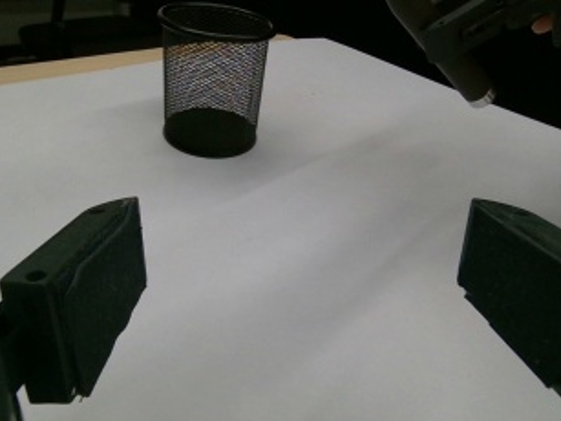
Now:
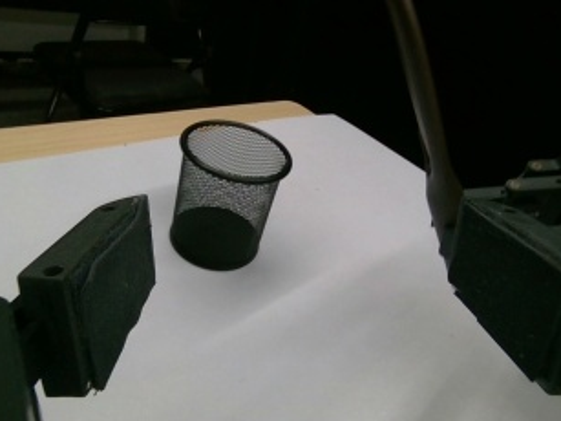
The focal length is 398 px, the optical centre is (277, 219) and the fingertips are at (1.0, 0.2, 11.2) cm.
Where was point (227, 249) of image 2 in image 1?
[222, 140]
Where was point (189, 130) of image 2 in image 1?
[166, 8]
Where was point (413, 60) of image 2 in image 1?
out of view
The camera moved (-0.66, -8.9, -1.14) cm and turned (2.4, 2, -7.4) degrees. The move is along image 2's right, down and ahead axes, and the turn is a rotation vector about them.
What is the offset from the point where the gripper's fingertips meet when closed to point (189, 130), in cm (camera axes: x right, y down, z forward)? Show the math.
Same point in image 1: (166, 8)
Lens distortion: small
With the camera's turn undone = (166, 8) rotated by (-2.4, -2, 7.4) degrees = (180, 14)
Shift in y = 14 - 130 = -116 px
Pixels from centre = 14 - 219 = -205 px
Depth = (focal length * move down - pixels from centre * move ahead) / shift = (398 * (-8.9) - (-205) * (-1.14)) / (-116) = (-3542.2 - 233.7) / (-116) = -3775.9 / (-116) = 32.6 cm
Right of the camera = (x - centre x) * depth / focal length = (189 - 277) * 32.6 / 398 = -7.2 cm
Down from the camera = (y - centre y) * depth / focal length = (130 - 219) * 32.6 / 398 = -7.3 cm
From the fingertips = (right, down, depth) - fingertips = (-7.2, -7.3, 32.6) - (1.0, 0.2, 11.2) = (-8.2, -7.5, 21.4) cm
Between the fingers? no
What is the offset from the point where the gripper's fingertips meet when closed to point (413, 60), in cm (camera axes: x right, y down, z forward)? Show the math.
Same point in image 1: out of view, so can't triangulate
Estimated depth ≈ 14.5 cm
Right of the camera = (x - centre x) * depth / focal length = (413 - 277) * 14.5 / 398 = 5.0 cm
Down from the camera = (y - centre y) * depth / focal length = (60 - 219) * 14.5 / 398 = -5.8 cm
From the fingertips = (right, down, depth) - fingertips = (5.0, -5.8, 14.5) - (1.0, 0.2, 11.2) = (4.0, -6.0, 3.3) cm
Between the fingers? no
